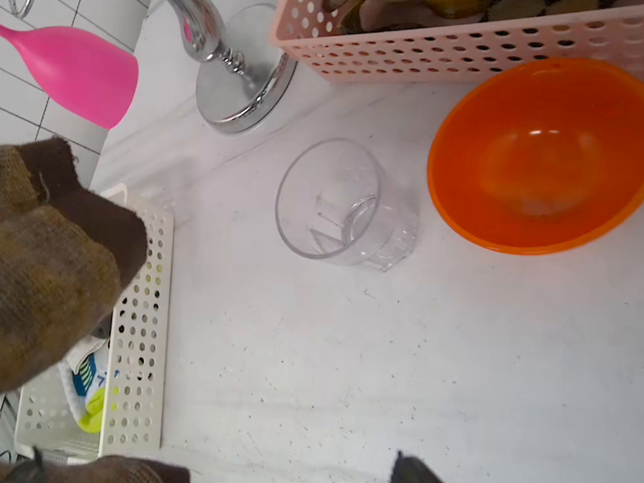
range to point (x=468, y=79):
0.37 m.
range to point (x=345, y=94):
0.44 m.
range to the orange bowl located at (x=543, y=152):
0.33 m.
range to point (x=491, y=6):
0.36 m.
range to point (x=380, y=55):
0.36 m.
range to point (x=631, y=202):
0.26 m.
